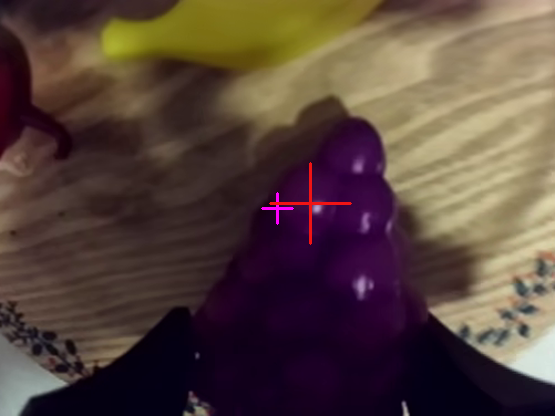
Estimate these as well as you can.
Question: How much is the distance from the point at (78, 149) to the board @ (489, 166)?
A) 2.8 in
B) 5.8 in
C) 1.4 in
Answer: B)

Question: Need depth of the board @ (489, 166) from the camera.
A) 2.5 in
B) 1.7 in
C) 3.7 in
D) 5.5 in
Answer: D)

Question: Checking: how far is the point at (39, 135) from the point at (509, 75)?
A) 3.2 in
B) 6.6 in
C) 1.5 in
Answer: B)

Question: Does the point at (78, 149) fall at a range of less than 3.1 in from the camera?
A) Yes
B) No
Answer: B)

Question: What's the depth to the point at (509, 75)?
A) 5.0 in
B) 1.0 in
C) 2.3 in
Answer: A)

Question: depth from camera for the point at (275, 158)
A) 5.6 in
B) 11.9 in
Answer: A)

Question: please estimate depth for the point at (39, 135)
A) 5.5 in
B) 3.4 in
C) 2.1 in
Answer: A)

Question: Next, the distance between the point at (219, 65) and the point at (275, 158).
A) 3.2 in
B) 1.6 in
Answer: B)

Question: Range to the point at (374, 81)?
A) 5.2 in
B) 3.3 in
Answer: A)

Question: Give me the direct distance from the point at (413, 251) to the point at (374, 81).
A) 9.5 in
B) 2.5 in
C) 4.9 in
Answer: B)

